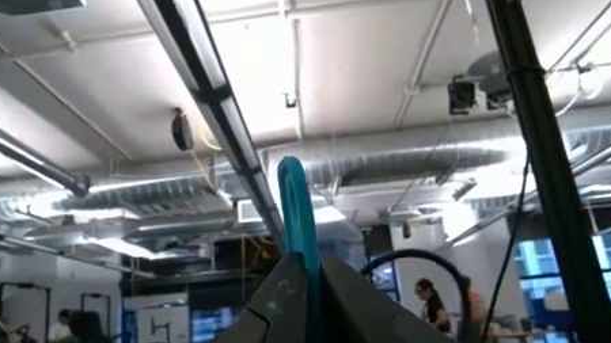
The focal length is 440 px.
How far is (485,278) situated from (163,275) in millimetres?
3935

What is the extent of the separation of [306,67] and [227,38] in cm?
69.4

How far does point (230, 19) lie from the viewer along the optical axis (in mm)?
2938

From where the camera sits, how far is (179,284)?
5433 millimetres

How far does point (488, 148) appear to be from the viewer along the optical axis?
14.333ft

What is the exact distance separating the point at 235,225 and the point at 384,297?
211.29 inches

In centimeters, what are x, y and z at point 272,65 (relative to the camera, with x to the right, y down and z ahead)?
(-26.4, -80.9, 343.5)

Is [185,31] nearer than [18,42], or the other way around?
[185,31]

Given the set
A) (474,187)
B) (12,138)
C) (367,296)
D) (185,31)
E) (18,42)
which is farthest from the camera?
(474,187)

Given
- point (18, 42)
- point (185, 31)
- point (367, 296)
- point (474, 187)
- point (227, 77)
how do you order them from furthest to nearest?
point (474, 187), point (18, 42), point (227, 77), point (185, 31), point (367, 296)

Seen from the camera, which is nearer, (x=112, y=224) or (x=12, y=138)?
(x=12, y=138)

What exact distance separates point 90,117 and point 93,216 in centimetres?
171.9

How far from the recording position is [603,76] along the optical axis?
3.895 m

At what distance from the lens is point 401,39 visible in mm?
3332

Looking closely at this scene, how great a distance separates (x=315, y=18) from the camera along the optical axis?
9.970 feet

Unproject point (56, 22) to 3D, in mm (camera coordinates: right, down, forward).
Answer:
(-1602, -962, 2746)

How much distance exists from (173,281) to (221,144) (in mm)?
3282

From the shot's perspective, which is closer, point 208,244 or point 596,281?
point 596,281

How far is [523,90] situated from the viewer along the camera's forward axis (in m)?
0.645

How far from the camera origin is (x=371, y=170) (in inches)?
182.80

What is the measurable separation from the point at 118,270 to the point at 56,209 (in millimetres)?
1273

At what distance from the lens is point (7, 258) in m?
4.746

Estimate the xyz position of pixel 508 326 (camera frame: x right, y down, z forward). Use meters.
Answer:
(2.291, 1.760, 5.071)
